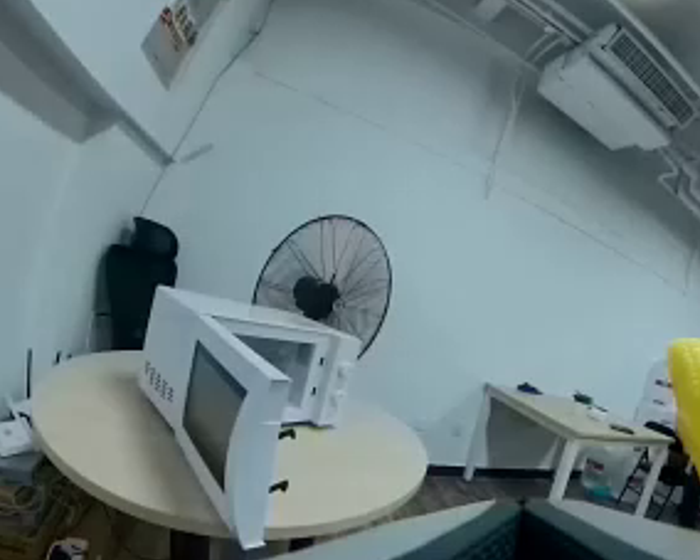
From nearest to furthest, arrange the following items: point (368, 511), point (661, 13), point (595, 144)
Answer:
point (368, 511) → point (661, 13) → point (595, 144)

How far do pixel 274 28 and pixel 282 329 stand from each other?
6.817 feet

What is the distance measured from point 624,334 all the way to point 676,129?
1894 millimetres

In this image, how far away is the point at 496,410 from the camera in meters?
2.53

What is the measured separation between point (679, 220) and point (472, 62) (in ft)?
8.78

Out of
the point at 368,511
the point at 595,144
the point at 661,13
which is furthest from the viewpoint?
the point at 595,144

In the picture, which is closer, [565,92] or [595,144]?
[565,92]

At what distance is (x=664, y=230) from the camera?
2.75 m

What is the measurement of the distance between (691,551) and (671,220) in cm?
416.0

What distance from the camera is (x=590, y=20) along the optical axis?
6.063ft

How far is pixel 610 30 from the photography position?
1638 millimetres

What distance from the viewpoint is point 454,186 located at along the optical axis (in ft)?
7.90

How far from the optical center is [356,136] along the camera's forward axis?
90.19 inches

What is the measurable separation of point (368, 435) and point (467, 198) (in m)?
1.86

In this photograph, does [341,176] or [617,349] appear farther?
[617,349]

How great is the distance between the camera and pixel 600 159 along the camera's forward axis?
2591 mm

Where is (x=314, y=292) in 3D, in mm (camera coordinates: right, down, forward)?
(-163, 55, 1791)

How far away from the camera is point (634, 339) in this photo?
275.7 cm

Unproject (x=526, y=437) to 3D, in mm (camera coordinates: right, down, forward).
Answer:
(1337, 1289, 2587)

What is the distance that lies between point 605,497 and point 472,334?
189.0cm

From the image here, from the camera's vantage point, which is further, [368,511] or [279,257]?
[279,257]

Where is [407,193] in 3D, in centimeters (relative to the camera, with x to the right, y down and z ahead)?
(34.1, -54.7, 235.6)

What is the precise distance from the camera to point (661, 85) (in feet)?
5.47
